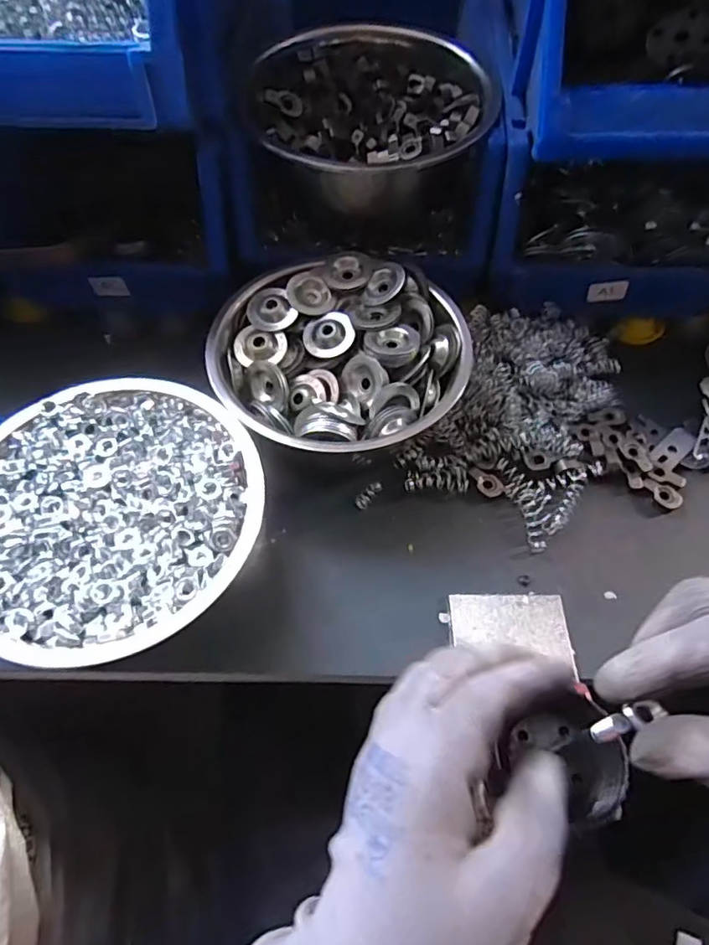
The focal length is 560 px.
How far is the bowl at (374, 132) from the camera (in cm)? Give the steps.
Edges: (246, 110), (499, 110)
True size ≈ 20.4 cm
Size in pixels = 499 − 246 = 253 px
Distance = focal length × true size ÷ size in pixels = 560 × 20.4 ÷ 253 = 45.2 cm
